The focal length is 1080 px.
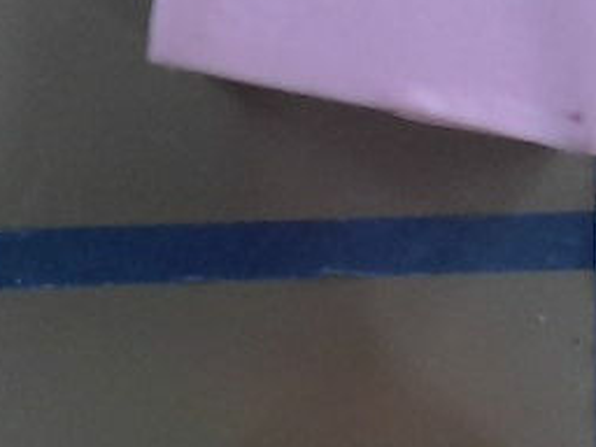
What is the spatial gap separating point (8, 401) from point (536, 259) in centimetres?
8.9

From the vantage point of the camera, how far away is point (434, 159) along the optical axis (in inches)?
6.90

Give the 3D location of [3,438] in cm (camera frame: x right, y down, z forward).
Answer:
(-4.8, 3.5, 17.9)

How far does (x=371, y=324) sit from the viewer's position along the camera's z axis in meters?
0.178

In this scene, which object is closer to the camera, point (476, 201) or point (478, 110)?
point (478, 110)

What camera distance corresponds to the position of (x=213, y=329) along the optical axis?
178 mm

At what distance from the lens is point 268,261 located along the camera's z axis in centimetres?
17.7

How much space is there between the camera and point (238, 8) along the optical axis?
114 millimetres

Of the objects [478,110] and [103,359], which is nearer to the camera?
[478,110]

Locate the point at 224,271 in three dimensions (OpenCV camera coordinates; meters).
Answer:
(-0.012, 0.008, 0.177)

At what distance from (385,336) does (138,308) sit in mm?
41

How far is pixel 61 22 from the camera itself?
0.171 m

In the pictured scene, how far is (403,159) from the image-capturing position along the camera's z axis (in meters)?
0.175

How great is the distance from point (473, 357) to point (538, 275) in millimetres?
17

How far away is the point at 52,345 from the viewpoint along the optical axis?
0.177m

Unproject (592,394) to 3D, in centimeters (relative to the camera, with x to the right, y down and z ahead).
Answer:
(4.9, 2.9, 18.1)

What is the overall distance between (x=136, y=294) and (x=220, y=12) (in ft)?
0.242

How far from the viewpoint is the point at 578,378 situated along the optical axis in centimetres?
18.0

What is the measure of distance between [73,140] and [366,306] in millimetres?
54

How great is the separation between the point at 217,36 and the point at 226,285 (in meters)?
0.070
